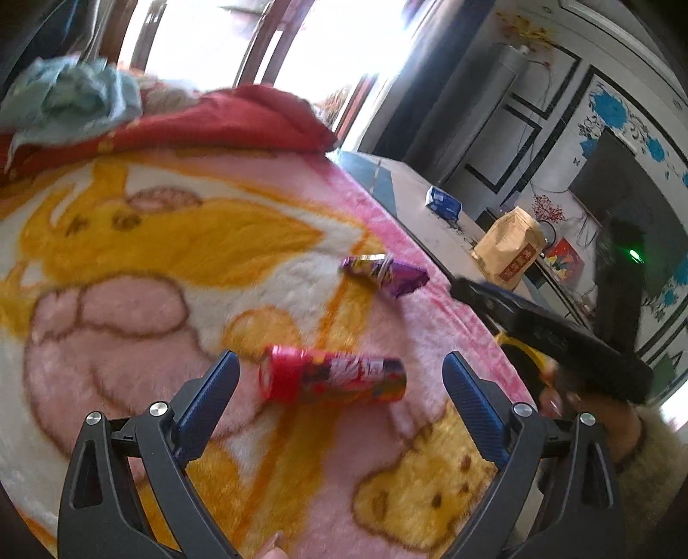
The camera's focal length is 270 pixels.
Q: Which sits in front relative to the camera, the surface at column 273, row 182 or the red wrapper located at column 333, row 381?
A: the red wrapper located at column 333, row 381
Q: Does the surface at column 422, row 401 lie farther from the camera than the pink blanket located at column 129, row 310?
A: yep
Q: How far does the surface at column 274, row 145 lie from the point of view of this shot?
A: 39.1 cm
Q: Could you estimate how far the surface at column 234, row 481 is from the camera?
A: 10.2 cm
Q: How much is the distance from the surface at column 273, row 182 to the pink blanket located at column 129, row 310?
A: 24.7 cm
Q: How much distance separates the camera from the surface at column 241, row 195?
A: 27.3 cm
